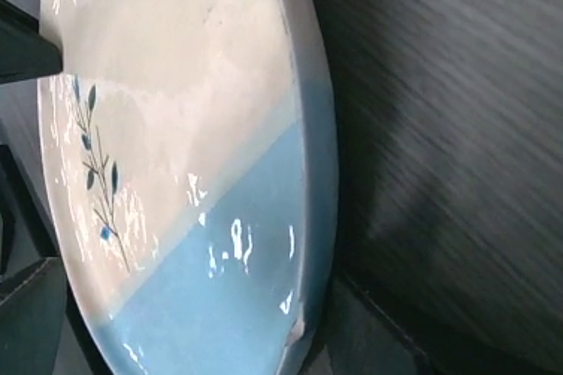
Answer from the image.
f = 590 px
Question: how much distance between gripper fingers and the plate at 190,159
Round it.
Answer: 5cm

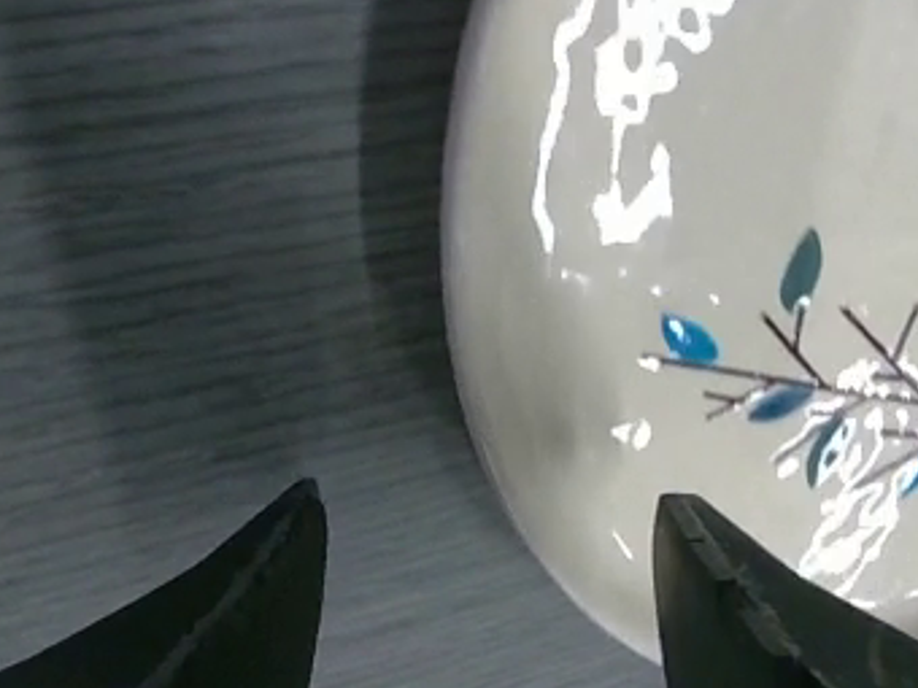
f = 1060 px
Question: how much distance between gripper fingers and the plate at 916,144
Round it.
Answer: 9cm

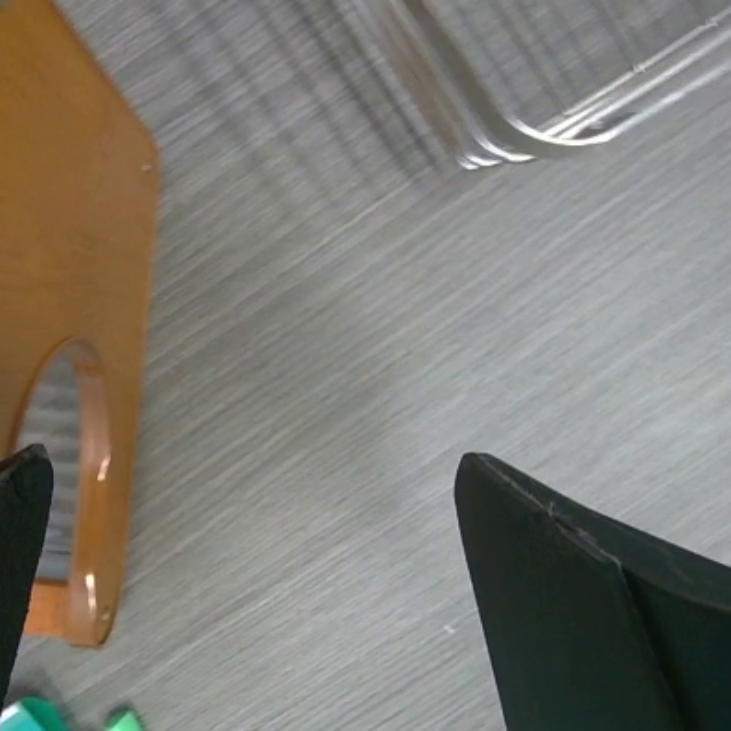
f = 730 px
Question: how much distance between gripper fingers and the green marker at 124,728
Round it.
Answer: 19cm

